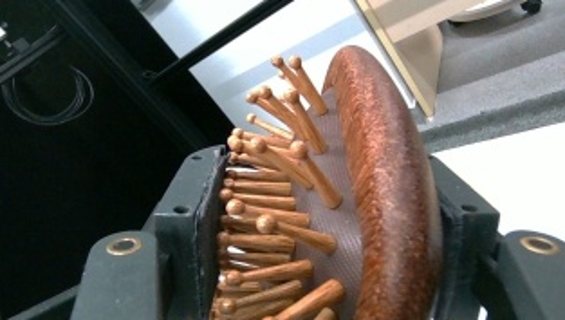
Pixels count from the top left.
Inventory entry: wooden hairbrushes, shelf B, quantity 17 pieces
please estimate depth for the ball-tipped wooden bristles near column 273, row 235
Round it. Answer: 0.1m
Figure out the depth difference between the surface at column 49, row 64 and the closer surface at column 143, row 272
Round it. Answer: 1.2m
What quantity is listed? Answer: 17 pieces
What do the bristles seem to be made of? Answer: Light brown wood
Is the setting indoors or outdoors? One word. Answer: Indoors
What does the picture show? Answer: A hairbrush with ball-tipped wooden bristles is held between the dark jaws of a gripper, with a floor and furniture behind it.
